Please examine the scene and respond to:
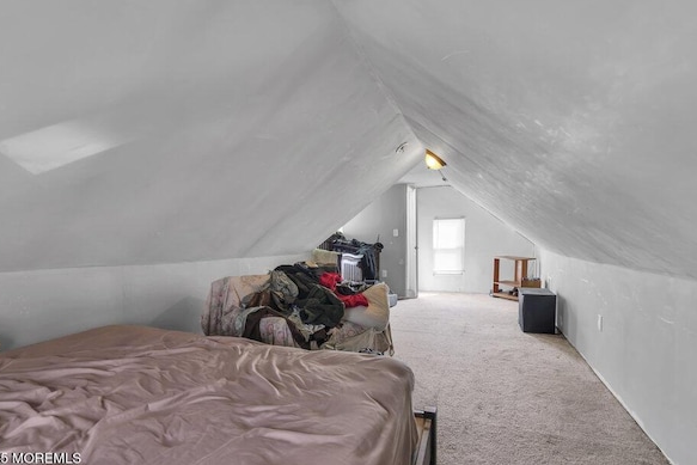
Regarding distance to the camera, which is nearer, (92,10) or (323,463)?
(323,463)

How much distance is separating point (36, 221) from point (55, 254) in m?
0.36

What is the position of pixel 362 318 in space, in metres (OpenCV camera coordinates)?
(0.12, 0.71, 3.05)

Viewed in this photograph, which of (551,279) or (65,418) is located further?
(551,279)

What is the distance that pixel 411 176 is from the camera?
6.63 meters

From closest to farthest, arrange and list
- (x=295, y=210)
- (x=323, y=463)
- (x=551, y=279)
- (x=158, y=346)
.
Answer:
1. (x=323, y=463)
2. (x=158, y=346)
3. (x=295, y=210)
4. (x=551, y=279)

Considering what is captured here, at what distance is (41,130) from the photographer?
4.42 feet

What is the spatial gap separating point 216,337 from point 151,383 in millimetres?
665

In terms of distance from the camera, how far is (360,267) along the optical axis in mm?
6410

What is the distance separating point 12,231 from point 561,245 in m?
4.17

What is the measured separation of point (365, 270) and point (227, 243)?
3504 mm

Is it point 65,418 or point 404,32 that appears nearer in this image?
point 65,418

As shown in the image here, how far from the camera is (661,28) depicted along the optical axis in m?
0.66

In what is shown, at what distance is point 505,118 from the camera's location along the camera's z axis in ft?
5.01

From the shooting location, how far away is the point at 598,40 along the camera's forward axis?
784 millimetres

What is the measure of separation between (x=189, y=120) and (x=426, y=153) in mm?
2799

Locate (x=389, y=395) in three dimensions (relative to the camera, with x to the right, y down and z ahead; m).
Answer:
(0.14, 0.58, 1.33)

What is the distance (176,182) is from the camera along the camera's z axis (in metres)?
2.12

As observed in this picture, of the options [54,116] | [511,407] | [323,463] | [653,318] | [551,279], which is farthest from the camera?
[551,279]

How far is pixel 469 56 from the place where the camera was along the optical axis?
1.22 m

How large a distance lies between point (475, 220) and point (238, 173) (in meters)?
6.30

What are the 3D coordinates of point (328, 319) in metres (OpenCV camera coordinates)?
(-0.16, 0.66, 2.80)

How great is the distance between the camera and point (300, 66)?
1.88 metres
